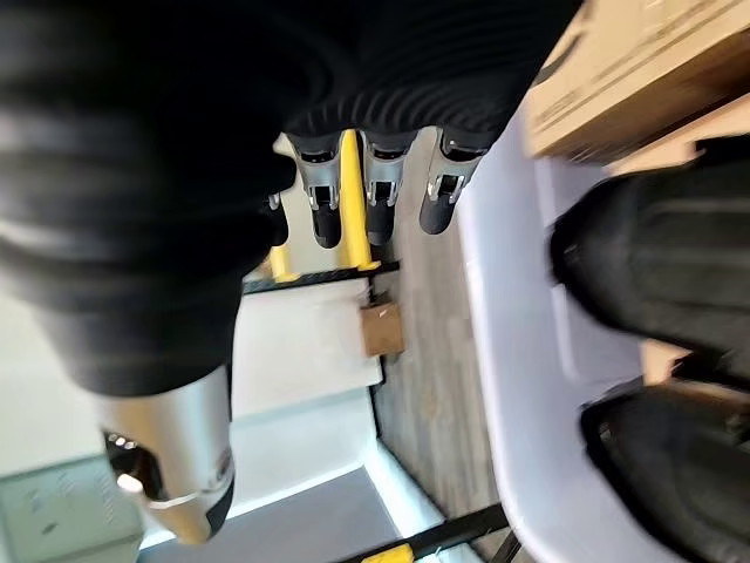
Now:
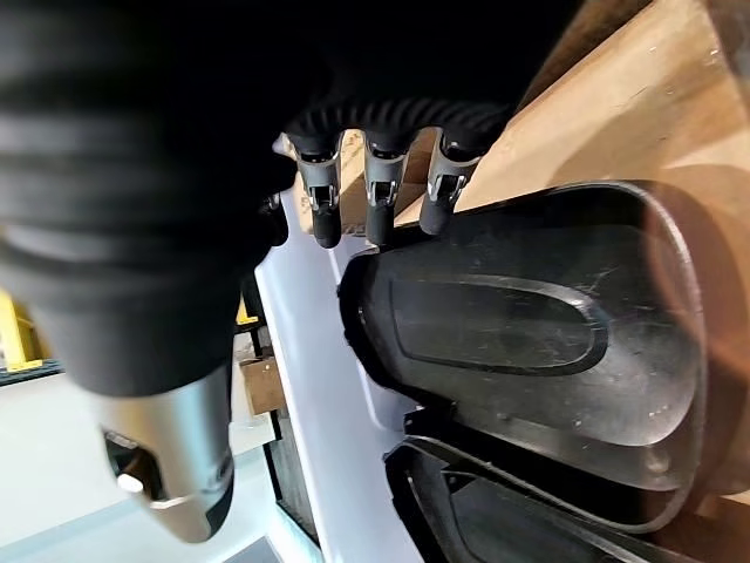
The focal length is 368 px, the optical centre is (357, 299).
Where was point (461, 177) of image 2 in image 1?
on the gripper
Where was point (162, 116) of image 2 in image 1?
on the gripper
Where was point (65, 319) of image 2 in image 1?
on the gripper
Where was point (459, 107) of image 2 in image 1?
on the gripper
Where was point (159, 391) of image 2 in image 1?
on the gripper
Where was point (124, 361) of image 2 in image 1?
on the gripper
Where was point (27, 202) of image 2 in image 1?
on the gripper
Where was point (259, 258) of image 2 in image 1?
on the gripper
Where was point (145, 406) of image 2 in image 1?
on the gripper
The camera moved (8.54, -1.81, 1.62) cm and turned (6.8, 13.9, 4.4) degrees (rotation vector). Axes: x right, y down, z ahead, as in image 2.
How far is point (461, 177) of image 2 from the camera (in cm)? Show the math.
Match in image 1: it moves with the camera, so can't triangulate
Depth by eye ≈ 11.5 cm
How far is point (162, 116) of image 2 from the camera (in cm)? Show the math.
Match in image 1: it moves with the camera, so can't triangulate
Depth by eye ≈ 4.2 cm
